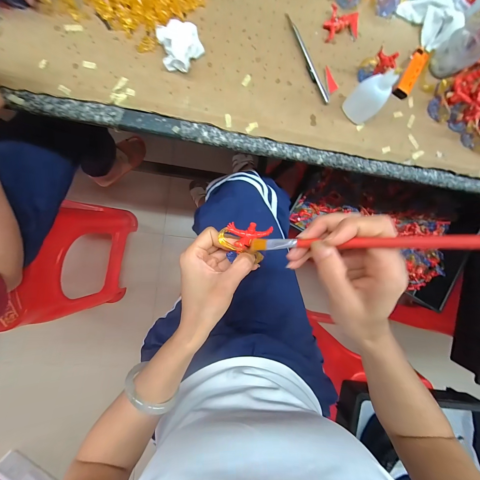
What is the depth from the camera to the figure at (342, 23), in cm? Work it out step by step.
Edge pixels: (332, 3), (332, 40)
Physical size across the view ≈ 5.5 cm
Size in the image = 40 - 3 = 37 px
Focal length ≈ 230 px
Distance from the camera = focal length * physical size / size in the image = 230 * 5.5 / 37 = 34.2 cm
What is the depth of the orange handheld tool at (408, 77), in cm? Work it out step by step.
Edge pixels: (424, 50), (397, 98)
Physical size across the view ≈ 8.5 cm
Size in the image = sqrt((424 - 397)^2 + (98 - 50)^2) = 55 px
Distance from the camera = focal length * physical size / size in the image = 230 * 8.5 / 55 = 35.5 cm
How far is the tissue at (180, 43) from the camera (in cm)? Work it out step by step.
Edge pixels: (180, 20), (180, 71)
Physical size across the view ≈ 6.8 cm
Size in the image = 71 - 20 = 51 px
Distance from the camera = focal length * physical size / size in the image = 230 * 6.8 / 51 = 30.7 cm
